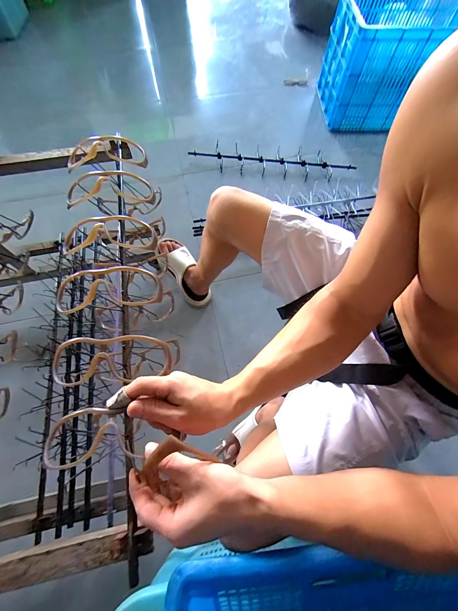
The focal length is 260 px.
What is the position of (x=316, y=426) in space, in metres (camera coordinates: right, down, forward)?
(0.137, 0.188, 0.406)

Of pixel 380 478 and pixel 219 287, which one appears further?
pixel 219 287

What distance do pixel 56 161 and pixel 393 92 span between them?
1406 millimetres

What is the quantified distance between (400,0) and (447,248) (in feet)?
6.386

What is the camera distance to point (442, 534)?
0.243 m

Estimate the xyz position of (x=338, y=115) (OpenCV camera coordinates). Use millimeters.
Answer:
(515, -890, 1226)

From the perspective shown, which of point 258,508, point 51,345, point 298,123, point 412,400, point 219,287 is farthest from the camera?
point 298,123

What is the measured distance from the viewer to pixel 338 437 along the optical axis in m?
0.373

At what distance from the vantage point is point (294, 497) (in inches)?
10.13

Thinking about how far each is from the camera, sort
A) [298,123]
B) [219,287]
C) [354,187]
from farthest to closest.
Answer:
[298,123]
[354,187]
[219,287]

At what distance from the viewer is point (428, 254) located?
0.234 m

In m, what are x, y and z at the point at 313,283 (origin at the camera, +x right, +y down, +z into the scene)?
(0.158, -0.040, 0.484)

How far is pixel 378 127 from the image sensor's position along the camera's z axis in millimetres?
1279

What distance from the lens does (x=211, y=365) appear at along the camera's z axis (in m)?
0.801

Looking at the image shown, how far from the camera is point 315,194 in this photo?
100.4 centimetres

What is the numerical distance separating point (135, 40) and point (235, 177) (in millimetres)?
1800

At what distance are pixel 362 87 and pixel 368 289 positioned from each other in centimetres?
130.7

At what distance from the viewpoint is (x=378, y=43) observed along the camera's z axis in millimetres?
1016

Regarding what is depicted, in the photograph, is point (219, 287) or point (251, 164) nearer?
point (219, 287)

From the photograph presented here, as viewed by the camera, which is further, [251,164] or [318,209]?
[251,164]

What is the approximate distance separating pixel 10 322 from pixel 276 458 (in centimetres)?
59.7

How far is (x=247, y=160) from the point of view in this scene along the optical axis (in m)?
1.126

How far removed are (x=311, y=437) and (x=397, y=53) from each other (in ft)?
4.836
